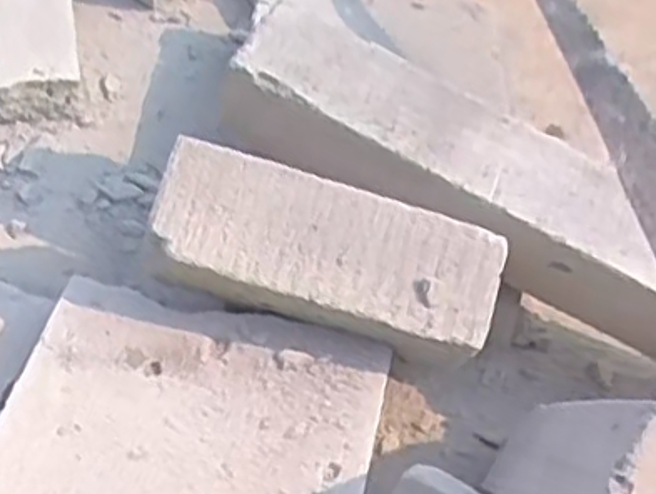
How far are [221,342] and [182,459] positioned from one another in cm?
8.1

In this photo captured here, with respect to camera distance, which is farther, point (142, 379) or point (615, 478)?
point (142, 379)

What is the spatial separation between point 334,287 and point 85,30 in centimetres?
45.9

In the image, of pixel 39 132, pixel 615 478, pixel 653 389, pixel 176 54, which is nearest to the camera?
pixel 615 478

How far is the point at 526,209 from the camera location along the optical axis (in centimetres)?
60.5

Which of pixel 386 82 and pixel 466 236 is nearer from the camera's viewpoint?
pixel 466 236

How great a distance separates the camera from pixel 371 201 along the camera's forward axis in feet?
1.891

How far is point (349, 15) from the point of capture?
84.0 cm

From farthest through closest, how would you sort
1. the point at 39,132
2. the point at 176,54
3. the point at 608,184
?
the point at 176,54, the point at 39,132, the point at 608,184

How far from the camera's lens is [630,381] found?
2.296 ft

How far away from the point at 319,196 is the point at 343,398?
116 millimetres

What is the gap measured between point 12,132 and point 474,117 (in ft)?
1.253

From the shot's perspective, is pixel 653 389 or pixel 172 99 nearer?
pixel 653 389

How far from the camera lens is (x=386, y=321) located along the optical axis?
56.2 cm

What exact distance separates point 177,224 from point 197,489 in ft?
0.480

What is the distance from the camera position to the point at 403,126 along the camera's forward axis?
2.041ft

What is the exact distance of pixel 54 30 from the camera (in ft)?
2.717

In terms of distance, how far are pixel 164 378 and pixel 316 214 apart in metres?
0.127

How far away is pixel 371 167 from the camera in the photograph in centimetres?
63.9

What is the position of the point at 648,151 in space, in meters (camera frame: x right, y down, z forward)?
(0.206, -0.062, 0.645)

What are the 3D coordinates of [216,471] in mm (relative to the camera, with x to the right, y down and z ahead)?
(-59, 119, 531)

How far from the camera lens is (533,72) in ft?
2.902

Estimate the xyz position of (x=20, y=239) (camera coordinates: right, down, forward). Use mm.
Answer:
(-224, -5, 730)
